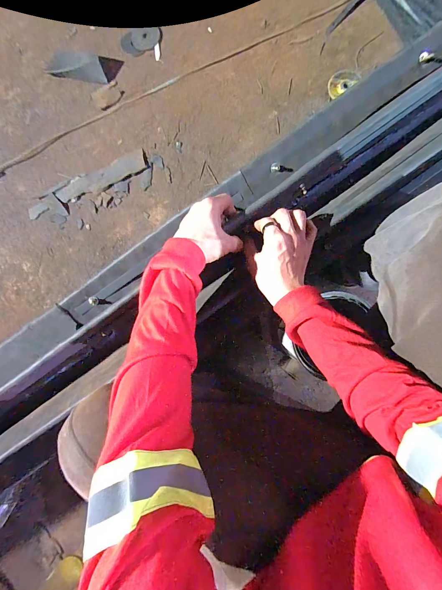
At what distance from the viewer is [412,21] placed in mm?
692

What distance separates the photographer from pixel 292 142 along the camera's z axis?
424mm

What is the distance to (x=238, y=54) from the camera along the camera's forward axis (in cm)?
75.4

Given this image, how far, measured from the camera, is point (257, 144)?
737mm

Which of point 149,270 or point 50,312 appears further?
point 50,312

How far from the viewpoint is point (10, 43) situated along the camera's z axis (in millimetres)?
817

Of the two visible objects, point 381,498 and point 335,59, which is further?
point 335,59

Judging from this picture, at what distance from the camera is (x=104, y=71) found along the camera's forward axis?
0.754m

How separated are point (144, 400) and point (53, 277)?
2.246 feet

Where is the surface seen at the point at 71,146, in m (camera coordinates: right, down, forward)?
(-0.438, -0.436, 0.780)

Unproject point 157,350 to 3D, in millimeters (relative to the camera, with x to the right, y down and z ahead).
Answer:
(-64, 57, 270)

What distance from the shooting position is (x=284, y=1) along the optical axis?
0.740 metres

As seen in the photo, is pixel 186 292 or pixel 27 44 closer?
pixel 186 292

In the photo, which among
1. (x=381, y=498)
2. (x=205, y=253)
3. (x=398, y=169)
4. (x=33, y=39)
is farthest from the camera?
(x=33, y=39)

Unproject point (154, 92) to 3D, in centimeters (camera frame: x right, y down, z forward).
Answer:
(-19.1, -58.4, 76.7)

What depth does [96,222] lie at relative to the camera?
76.6cm

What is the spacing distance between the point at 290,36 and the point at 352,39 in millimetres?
167

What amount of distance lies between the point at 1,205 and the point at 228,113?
725mm

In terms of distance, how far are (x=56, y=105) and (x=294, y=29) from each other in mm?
718

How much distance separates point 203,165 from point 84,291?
0.498 m

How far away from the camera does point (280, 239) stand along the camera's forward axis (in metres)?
0.335

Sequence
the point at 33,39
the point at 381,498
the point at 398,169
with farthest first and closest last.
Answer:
1. the point at 33,39
2. the point at 398,169
3. the point at 381,498

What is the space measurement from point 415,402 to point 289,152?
1.264 ft
